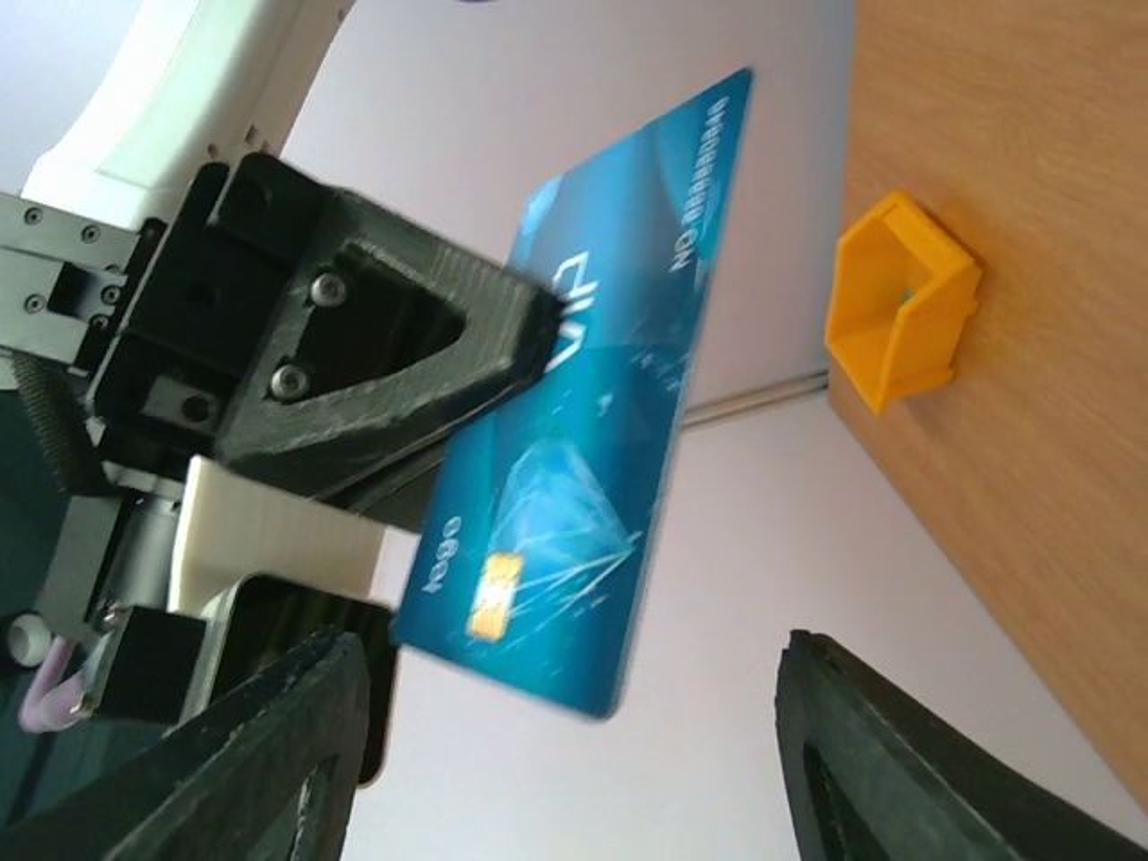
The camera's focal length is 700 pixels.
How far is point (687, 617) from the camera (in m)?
0.807
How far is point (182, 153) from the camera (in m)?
0.239
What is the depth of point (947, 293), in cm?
59.9
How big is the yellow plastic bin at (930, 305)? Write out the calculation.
True span ≈ 15.6 cm
Edge pixels: (837, 249), (952, 363)
Apparent span = √((952 - 837)² + (363 - 249)²) = 162 px
